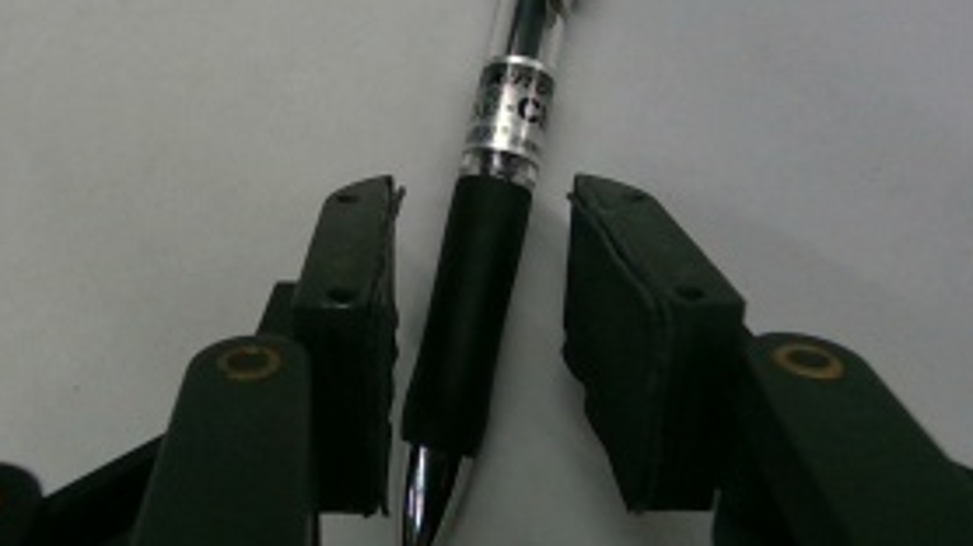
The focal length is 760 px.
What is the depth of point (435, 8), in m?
0.13
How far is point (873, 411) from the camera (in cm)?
6.1
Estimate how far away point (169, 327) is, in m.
0.12
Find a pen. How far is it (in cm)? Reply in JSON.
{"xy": [467, 309], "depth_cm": 10.6}
